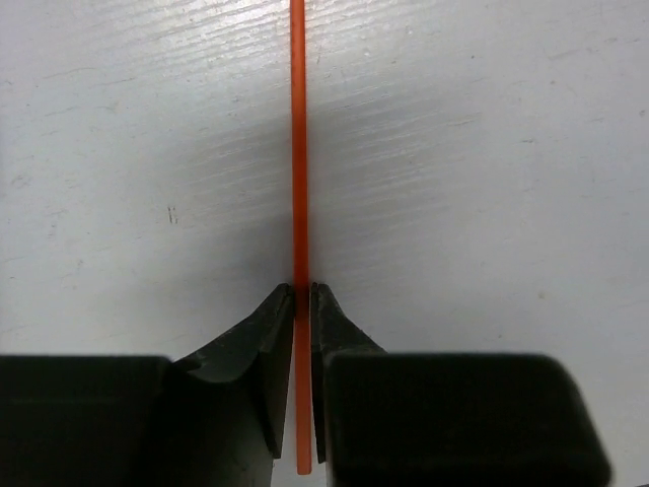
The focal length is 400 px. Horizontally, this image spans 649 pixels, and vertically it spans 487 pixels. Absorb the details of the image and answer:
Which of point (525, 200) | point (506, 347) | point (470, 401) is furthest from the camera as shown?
point (506, 347)

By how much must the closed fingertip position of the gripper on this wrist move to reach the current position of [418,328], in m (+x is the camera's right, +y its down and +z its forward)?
(0.046, 0.015, 0.009)

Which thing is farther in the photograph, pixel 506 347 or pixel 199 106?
pixel 506 347

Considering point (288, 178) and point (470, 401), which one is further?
point (288, 178)

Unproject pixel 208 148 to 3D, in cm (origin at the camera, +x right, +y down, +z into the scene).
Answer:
(-3.4, -3.1, 12.6)

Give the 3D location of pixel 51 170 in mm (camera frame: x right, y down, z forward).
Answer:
(-85, -24, 126)

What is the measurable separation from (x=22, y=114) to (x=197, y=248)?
0.214ft

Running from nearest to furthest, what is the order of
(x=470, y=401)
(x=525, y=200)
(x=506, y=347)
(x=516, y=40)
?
1. (x=470, y=401)
2. (x=516, y=40)
3. (x=525, y=200)
4. (x=506, y=347)

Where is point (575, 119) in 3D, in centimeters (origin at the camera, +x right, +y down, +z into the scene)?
(8.5, -4.2, 13.0)

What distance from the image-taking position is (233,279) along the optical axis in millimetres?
145

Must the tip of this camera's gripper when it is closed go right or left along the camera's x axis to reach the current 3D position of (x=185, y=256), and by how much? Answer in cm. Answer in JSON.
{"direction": "left", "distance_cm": 4.1}

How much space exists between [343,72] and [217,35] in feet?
0.125

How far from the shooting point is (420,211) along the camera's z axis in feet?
0.457

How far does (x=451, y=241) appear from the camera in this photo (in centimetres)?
14.5

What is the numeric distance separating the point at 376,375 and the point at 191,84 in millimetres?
113

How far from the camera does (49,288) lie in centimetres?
14.2

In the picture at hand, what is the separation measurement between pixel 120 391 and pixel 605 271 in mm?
178

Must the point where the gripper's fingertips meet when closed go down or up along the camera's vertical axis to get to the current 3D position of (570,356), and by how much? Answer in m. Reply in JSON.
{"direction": "down", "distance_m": 0.030}

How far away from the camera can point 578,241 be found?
14.8 centimetres

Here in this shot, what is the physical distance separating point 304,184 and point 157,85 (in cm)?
5.3

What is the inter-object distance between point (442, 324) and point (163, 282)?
0.355ft

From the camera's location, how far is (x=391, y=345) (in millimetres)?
161

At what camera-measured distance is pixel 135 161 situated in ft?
0.415

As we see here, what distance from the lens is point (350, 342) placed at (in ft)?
0.289

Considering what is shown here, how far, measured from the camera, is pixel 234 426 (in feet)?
0.168

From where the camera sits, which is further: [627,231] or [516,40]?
[627,231]

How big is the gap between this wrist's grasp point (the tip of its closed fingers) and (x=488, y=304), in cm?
7.4
